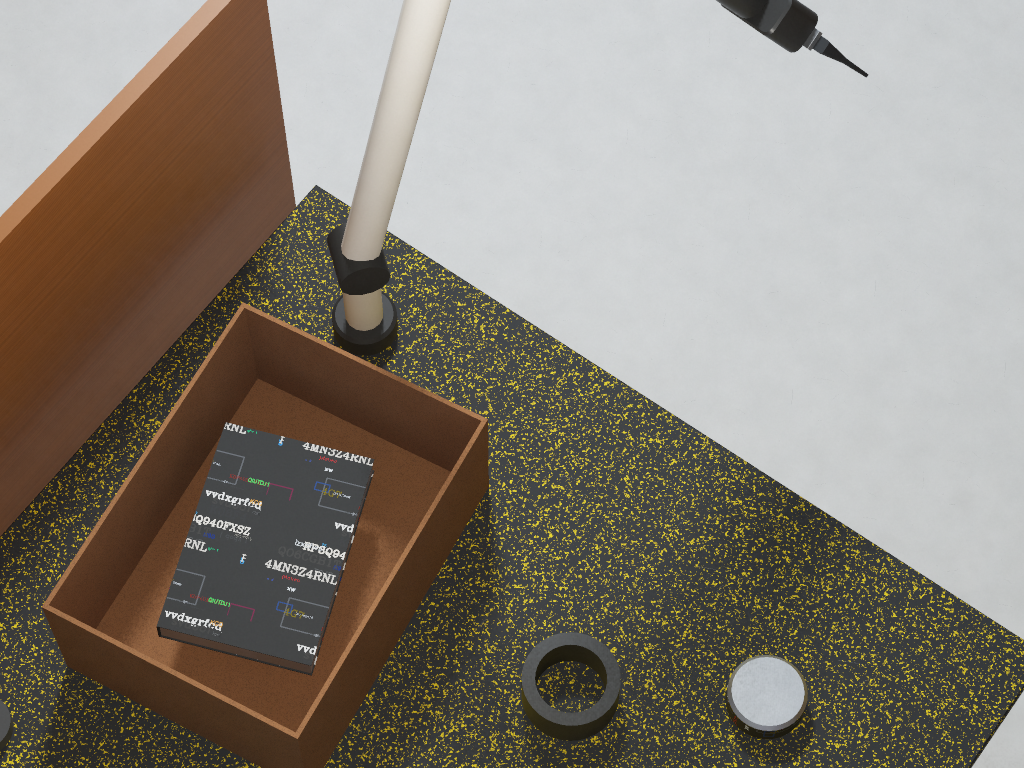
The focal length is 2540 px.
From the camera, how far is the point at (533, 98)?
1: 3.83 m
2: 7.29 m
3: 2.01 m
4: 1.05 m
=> 1
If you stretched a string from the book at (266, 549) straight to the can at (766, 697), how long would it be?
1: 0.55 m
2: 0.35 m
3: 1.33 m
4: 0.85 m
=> 1
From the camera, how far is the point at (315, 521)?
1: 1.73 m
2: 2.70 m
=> 2
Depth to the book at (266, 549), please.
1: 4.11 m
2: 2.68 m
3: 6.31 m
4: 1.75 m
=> 2
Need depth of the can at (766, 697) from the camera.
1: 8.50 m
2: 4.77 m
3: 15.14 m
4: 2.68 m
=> 4
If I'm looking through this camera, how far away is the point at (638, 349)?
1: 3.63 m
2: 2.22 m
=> 1
